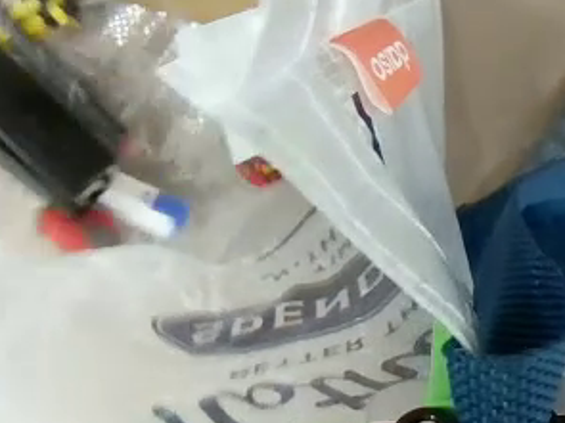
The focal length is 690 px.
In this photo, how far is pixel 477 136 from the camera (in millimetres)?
359

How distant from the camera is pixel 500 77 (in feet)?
1.144

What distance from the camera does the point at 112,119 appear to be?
12.61 inches

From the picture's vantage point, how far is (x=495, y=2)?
337mm

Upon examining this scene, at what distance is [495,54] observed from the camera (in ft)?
1.133

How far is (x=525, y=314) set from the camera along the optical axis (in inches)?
4.19

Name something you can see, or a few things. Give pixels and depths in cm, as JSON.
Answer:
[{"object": "navy strap", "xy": [529, 278], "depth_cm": 10.9}]

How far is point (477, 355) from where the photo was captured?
0.339 ft
